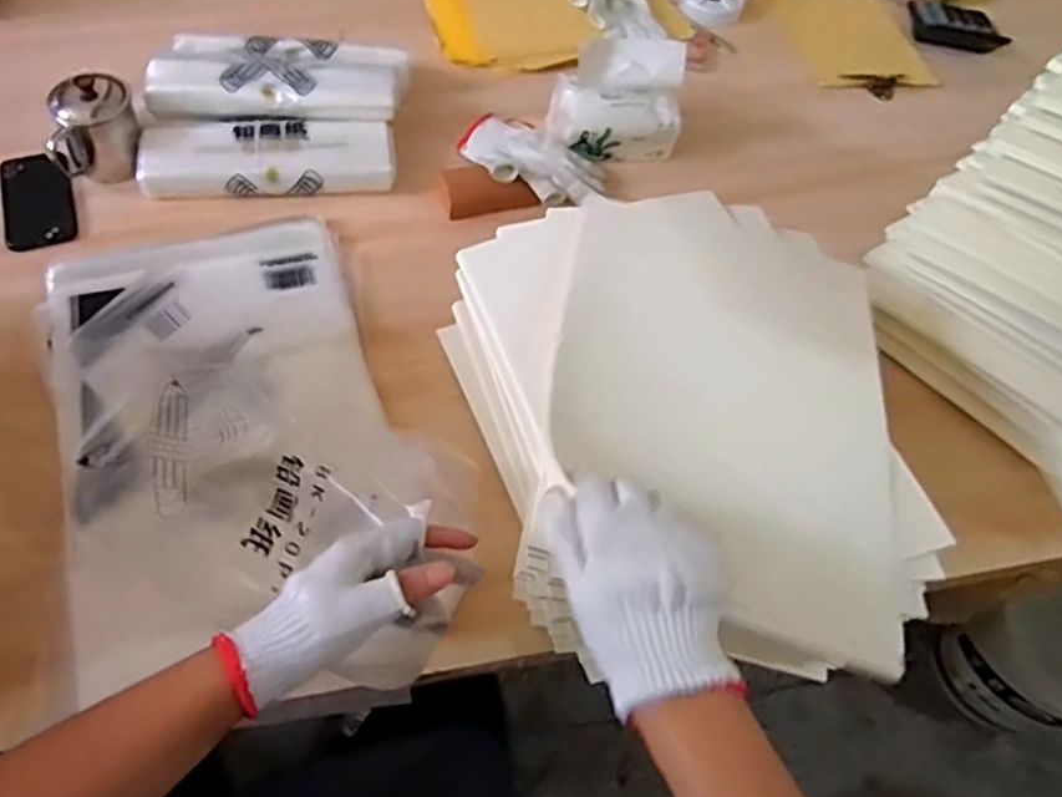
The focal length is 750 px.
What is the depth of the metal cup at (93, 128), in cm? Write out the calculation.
Edges: (96, 72), (96, 182)
Actual span: about 12.8 cm
Span in pixels = 182 - 72 = 110 px
Depth = focal length * actual span / span in pixels = 750 * 12.8 / 110 = 87.3 cm
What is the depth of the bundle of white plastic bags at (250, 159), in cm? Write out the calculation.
Edges: (136, 160), (394, 155)
Actual span: about 30.5 cm
Span in pixels = sqrt((394 - 136)^2 + (160 - 155)^2) = 258 px
Depth = focal length * actual span / span in pixels = 750 * 30.5 / 258 = 88.7 cm
